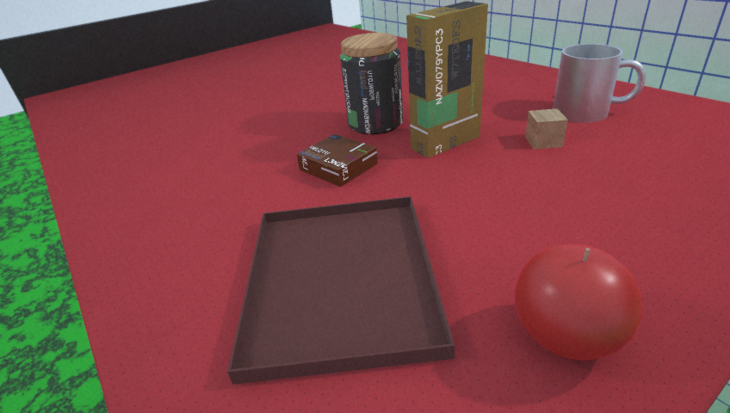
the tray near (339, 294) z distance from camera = 15.4 inches
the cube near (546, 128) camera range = 22.4 inches
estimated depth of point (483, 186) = 20.5 inches
